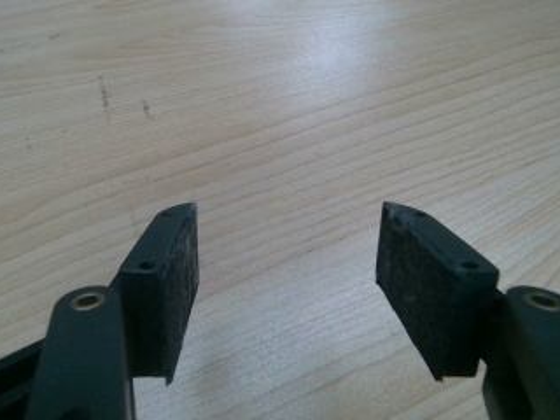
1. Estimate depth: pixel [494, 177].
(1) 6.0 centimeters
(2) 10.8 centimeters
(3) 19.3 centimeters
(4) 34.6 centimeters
(3)
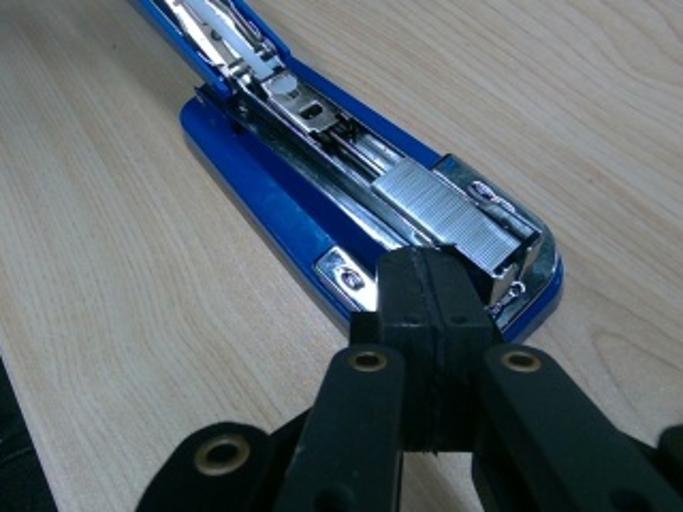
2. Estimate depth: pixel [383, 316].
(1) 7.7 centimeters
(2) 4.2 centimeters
(1)
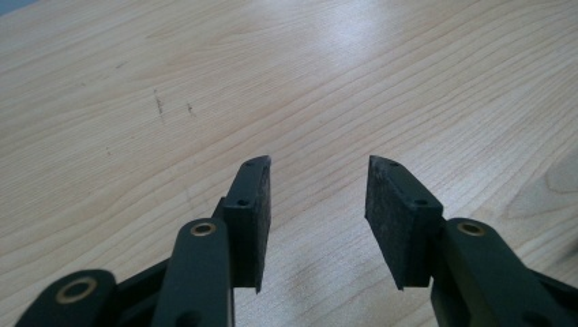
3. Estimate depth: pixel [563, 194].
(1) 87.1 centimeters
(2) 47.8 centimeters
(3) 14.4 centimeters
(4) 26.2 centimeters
(3)
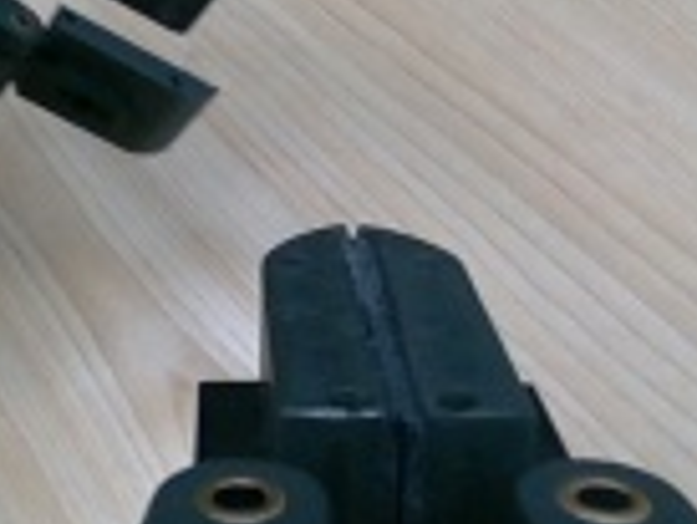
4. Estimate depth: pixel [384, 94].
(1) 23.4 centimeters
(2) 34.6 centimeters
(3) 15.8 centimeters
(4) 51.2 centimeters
(2)
